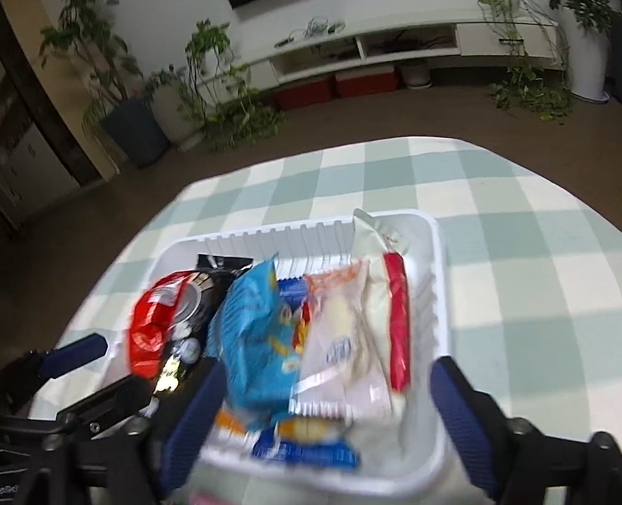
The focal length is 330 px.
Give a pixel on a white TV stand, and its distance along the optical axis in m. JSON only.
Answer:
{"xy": [379, 47], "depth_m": 1.493}

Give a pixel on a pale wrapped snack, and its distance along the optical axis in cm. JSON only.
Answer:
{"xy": [347, 347], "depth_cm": 15.9}

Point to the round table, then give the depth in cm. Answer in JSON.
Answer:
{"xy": [564, 332], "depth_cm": 15.8}

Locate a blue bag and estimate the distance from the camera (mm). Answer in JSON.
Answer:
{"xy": [252, 332], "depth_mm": 167}

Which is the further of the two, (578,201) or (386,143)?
(386,143)

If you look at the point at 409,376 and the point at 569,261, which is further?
the point at 569,261

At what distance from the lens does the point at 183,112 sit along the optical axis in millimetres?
1867

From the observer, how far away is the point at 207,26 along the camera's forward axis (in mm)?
1556

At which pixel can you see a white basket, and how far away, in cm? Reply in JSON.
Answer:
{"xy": [437, 290], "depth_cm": 18.5}

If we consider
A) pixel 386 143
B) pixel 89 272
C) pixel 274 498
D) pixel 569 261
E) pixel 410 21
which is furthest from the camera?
pixel 89 272

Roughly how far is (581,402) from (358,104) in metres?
1.756

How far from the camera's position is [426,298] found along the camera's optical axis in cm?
19.5

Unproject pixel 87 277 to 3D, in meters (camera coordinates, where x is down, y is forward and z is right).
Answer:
(0.117, 1.478, -1.251)

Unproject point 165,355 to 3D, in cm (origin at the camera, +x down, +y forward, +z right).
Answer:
(6.8, 19.3, -9.9)

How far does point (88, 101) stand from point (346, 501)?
3.190 m

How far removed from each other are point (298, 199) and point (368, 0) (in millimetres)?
1784

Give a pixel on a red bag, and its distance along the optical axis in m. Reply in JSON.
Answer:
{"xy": [152, 326], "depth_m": 0.228}

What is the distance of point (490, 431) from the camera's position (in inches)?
2.47

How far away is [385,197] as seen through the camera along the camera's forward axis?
0.304 meters

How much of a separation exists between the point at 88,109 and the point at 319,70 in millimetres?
1958

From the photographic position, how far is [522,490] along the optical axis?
42mm

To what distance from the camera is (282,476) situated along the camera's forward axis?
13.8 centimetres

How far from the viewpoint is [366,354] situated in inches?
6.08
